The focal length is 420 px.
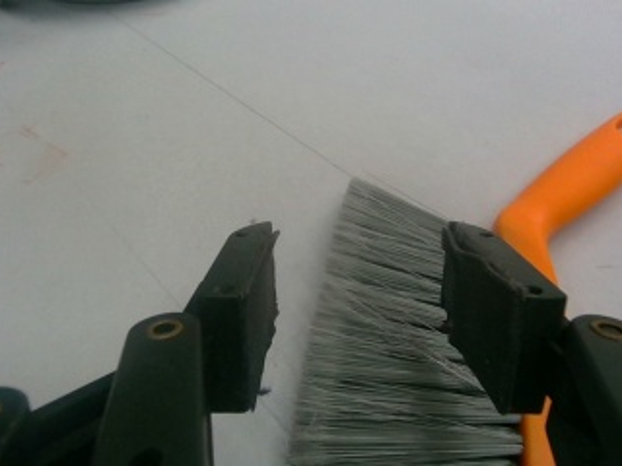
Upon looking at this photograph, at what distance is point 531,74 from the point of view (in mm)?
232

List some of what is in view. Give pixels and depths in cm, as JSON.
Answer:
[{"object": "orange handle", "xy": [591, 166], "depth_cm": 17.3}, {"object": "bristles", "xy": [387, 329], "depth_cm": 15.1}]

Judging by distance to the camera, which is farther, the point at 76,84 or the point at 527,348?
the point at 76,84

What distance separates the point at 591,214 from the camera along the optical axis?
173 millimetres

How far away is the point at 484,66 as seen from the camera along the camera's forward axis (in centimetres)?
23.8

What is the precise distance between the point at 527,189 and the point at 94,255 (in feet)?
0.602

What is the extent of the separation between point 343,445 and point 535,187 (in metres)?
0.127

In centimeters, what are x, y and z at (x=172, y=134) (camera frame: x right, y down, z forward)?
(-7.2, -5.1, 22.0)

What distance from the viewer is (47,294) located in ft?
0.549

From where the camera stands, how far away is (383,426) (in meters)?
0.132

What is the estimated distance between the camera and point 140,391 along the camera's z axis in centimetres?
5.6

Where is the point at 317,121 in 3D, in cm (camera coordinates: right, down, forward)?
(0.4, -5.8, 21.9)

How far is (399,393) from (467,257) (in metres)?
0.070

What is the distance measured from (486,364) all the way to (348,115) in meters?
0.165

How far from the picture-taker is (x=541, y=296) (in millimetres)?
69

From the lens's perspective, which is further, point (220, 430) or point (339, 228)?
point (339, 228)

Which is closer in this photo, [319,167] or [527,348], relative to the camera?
[527,348]

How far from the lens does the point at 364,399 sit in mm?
137
